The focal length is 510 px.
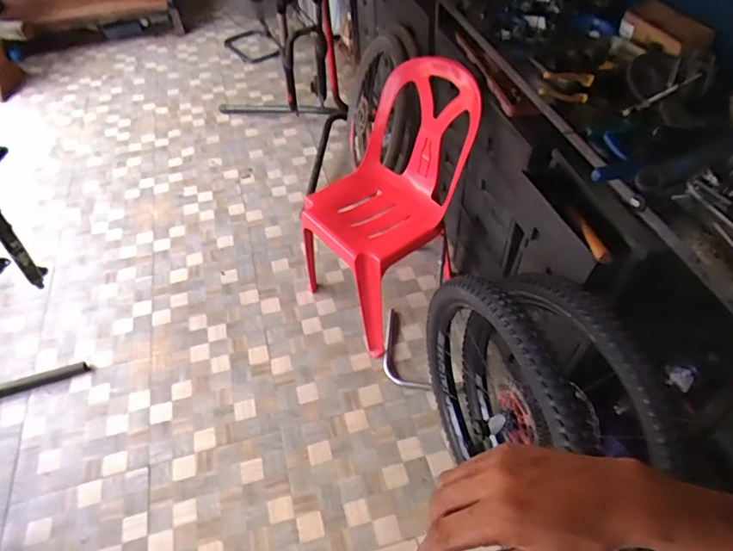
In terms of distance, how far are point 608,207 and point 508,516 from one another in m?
0.90

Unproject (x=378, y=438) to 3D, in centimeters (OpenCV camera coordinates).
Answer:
(3.6, 50.6, 158.2)

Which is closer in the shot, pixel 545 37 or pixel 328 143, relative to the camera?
pixel 545 37

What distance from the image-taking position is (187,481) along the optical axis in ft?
4.93

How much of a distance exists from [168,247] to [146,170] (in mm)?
575

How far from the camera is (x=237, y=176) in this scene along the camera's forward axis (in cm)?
245.7

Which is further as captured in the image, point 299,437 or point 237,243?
point 237,243

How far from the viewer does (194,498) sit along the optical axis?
4.819 feet

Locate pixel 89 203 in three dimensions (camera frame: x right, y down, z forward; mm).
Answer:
(-1273, -331, 2346)

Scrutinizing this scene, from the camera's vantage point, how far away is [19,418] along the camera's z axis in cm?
166.2

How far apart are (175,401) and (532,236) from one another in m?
1.24

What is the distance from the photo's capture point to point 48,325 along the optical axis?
188.3cm

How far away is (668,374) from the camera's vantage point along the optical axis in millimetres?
1369

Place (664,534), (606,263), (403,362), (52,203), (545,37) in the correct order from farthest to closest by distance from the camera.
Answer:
1. (52,203)
2. (403,362)
3. (545,37)
4. (606,263)
5. (664,534)

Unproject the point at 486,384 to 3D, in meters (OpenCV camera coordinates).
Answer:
(0.322, 0.292, 1.367)

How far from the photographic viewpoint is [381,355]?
1.74 m

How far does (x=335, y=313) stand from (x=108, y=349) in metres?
0.82

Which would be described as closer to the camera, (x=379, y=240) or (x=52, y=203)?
(x=379, y=240)

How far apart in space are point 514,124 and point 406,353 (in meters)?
0.83

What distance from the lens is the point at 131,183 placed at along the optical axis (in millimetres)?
2438

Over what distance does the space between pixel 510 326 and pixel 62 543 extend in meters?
1.36

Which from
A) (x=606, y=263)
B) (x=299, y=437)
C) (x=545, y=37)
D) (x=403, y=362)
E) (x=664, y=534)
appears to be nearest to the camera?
(x=664, y=534)

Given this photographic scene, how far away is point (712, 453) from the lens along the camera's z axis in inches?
35.47
